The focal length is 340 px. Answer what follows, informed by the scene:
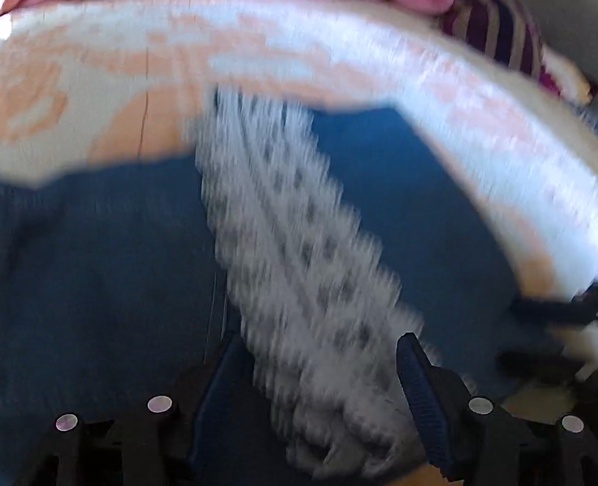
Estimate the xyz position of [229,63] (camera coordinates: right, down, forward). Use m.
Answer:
(-0.071, -0.178, 0.294)

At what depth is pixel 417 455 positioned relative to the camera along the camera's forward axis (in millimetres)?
108

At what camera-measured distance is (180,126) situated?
211 millimetres

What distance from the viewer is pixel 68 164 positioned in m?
0.168

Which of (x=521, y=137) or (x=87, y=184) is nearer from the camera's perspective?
(x=87, y=184)

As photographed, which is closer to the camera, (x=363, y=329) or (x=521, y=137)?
(x=363, y=329)

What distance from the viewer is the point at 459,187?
219 mm

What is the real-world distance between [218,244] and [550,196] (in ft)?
1.081

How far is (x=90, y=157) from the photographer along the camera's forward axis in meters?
0.176

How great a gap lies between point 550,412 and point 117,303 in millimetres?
233

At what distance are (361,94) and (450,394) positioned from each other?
11.75 inches

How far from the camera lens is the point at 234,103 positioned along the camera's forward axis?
0.171 m

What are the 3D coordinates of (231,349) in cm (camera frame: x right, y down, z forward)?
(-2.2, 3.4, 10.3)

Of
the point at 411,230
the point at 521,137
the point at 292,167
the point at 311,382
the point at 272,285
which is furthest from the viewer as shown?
the point at 521,137

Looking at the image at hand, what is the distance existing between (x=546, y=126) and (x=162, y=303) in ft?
2.162

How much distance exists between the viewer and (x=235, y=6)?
476 millimetres

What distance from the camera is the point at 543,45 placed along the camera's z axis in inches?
32.99

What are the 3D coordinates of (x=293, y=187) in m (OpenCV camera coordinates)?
(-0.003, -0.025, 0.152)

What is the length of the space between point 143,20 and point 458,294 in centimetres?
50.9

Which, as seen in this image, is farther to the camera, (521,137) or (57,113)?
(521,137)

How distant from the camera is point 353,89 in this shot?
31.0 cm

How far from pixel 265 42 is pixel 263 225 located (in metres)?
0.325

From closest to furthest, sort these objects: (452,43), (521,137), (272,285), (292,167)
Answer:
(272,285) → (292,167) → (521,137) → (452,43)
